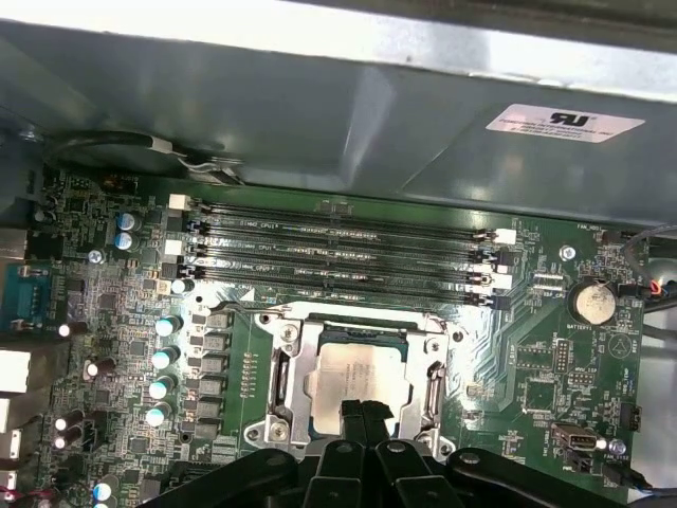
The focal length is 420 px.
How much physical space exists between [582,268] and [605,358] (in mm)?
47

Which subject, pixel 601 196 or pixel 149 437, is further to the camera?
pixel 149 437

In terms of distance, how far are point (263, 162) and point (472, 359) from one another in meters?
0.136

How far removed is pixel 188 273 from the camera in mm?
188

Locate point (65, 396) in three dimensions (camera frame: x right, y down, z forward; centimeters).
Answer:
(-12.8, 6.5, 19.6)

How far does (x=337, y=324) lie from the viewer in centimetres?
19.9

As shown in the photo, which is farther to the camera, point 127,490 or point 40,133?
point 127,490

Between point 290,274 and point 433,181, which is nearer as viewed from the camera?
point 433,181

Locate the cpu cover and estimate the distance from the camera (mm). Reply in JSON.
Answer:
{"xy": [284, 365], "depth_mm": 197}

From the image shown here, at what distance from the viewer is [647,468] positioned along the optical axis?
22.4 cm

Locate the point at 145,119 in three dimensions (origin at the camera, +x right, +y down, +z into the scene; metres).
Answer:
(-0.061, -0.045, 0.134)

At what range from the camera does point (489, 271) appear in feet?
0.643

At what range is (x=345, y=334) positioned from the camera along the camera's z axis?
198mm

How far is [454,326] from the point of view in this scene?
0.205 m

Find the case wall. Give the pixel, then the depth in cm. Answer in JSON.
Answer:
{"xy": [349, 116], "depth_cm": 11.1}

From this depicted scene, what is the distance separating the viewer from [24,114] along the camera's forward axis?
0.426 ft

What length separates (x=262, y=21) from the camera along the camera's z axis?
5.4 centimetres

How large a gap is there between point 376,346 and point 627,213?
0.427 feet

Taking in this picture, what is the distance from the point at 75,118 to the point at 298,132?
0.235ft
